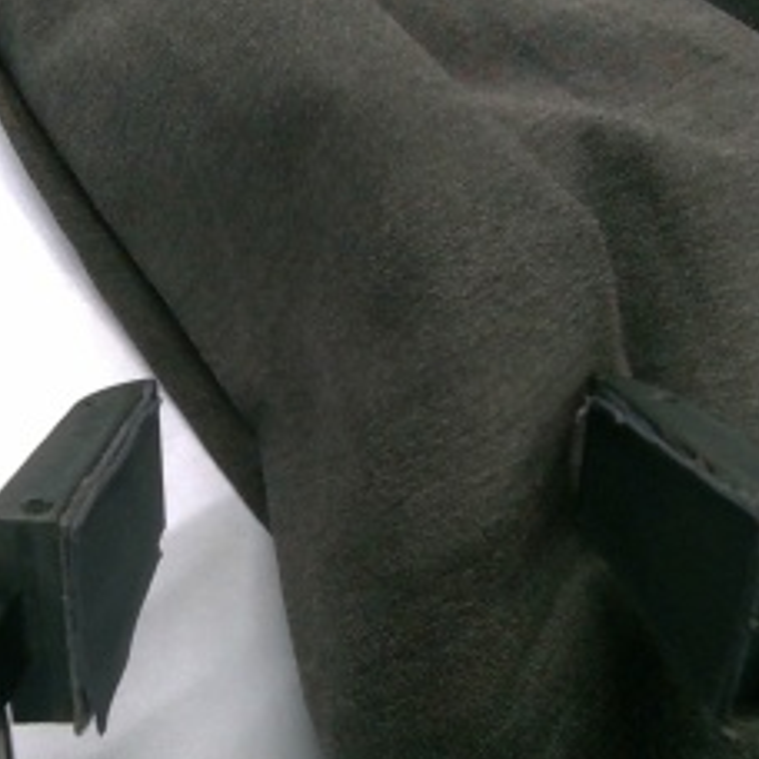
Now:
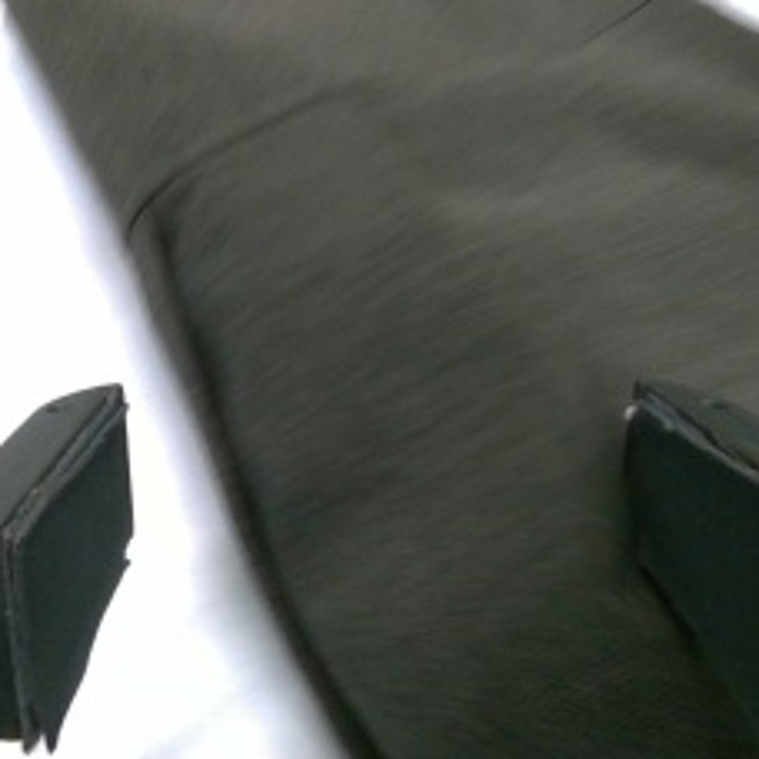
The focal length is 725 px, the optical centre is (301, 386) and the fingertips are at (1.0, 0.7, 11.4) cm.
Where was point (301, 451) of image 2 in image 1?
[128, 167]
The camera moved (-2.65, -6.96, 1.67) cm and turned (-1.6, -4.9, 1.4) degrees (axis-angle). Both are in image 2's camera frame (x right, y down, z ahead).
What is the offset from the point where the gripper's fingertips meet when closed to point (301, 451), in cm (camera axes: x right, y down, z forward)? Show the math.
Same point in image 1: (128, 167)
Lens distortion: small
Without the rotation = (128, 167) rotated by (1.6, 4.9, -1.4) degrees = (186, 152)
Parallax in y = 152 - 451 = -299 px
Pixels from centre = 152 - 386 = -234 px
Depth = (focal length * move down - pixels from centre * move ahead) / parallax = (725 * (-6.96) - (-234) * 1.67) / (-299) = (-5046 - (-390.78)) / (-299) = -4655.22 / (-299) = 15.6 cm
Right of the camera = (x - centre x) * depth / focal length = (301 - 301) * 15.6 / 725 = 0.0 cm
Down from the camera = (y - centre y) * depth / focal length = (451 - 386) * 15.6 / 725 = 1.4 cm
Offset = (right, down, depth) - fingertips = (0.0, 1.4, 15.6) - (1.0, 0.7, 11.4) = (-1.0, 0.7, 4.2) cm
Between the fingers? no
